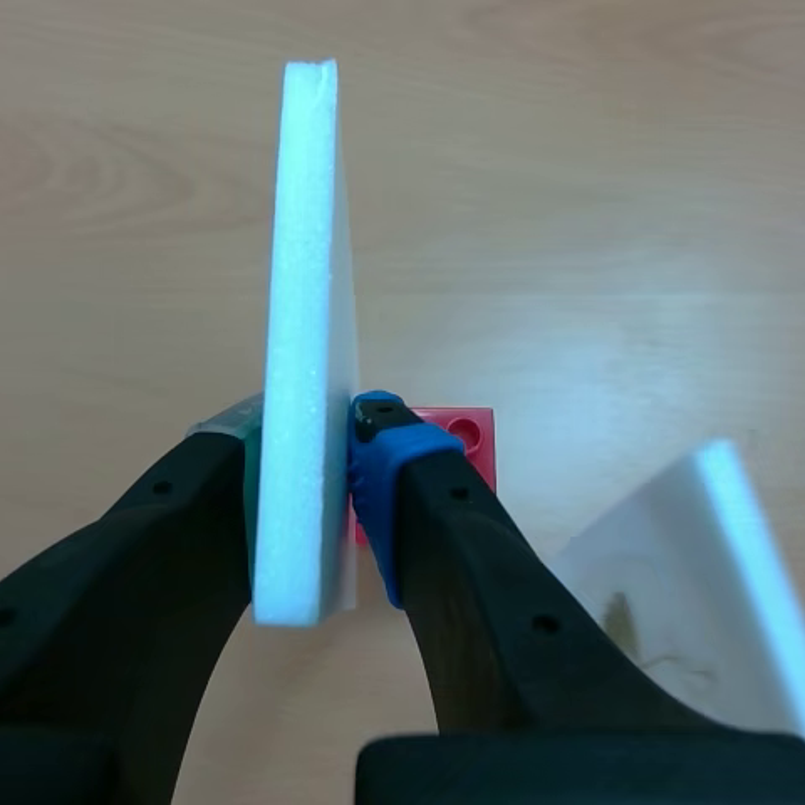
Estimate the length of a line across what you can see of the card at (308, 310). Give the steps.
Physical size ~ 8.2 cm
Endpoints: (301, 626), (315, 63)
Size in pixels = sqrt((315 - 301)**2 + (626 - 63)**2) = 563 px
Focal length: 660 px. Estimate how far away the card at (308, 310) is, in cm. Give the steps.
Depth = focal length * physical size / size in pixels = 660 * 8.2 / 563 = 9.6 cm
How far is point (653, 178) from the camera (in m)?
0.235
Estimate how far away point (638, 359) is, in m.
0.208
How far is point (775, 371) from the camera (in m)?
0.205
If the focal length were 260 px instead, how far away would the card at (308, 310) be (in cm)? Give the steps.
Depth = focal length * physical size / size in pixels = 260 * 8.2 / 563 = 3.8 cm
